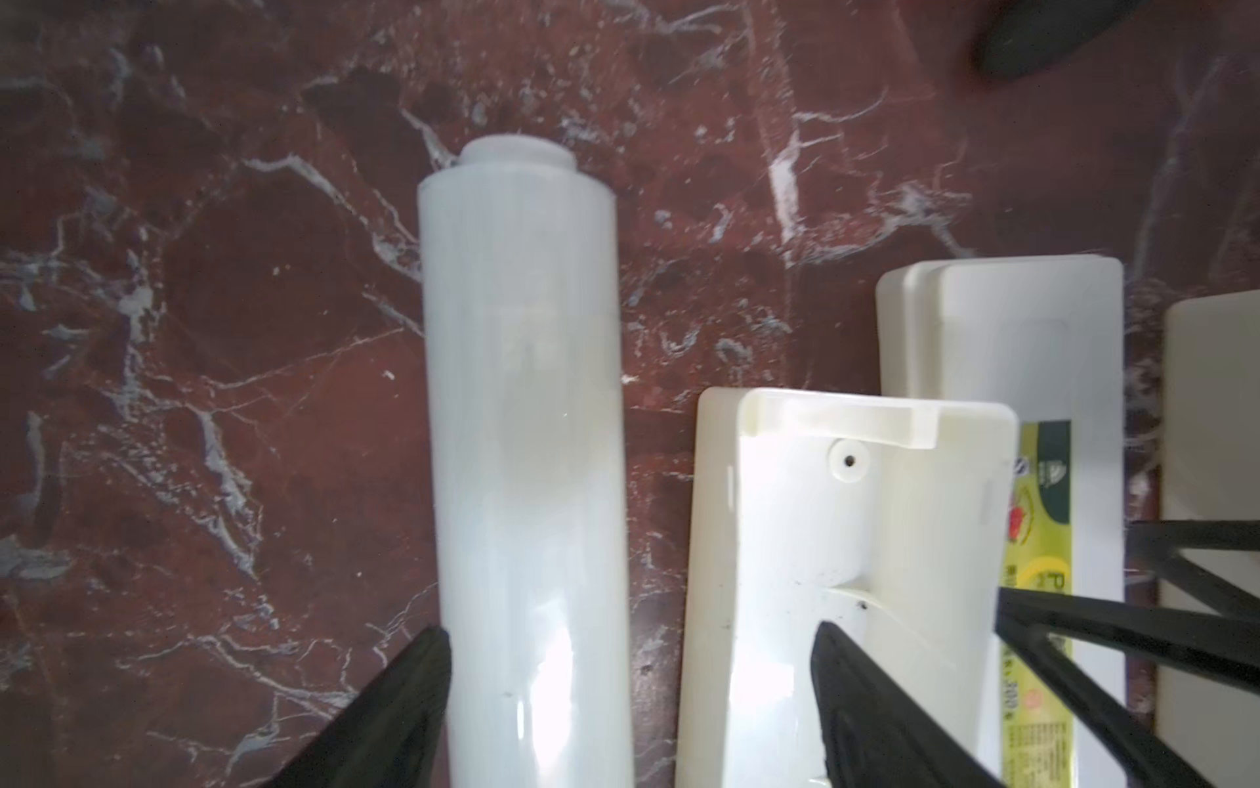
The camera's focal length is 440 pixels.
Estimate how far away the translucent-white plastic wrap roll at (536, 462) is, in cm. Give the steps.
Real size ≈ 6.0 cm
Edges: (433, 467), (623, 459)
Size in pixels = √((623 − 433)² + (467 − 459)²) = 190 px
Depth = focal length × real size ÷ size in pixels = 440 × 6.0 ÷ 190 = 13.9 cm
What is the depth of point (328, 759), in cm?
6.1
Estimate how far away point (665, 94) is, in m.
0.19
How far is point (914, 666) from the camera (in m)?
0.18
